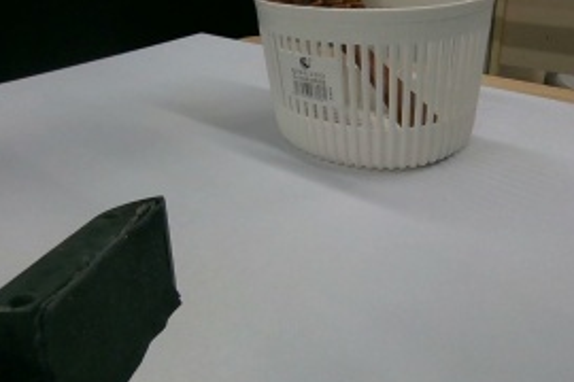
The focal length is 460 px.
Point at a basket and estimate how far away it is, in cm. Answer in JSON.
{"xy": [375, 68], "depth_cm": 26.1}
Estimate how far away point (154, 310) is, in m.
0.083
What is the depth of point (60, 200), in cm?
28.3
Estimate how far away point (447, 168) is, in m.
0.301
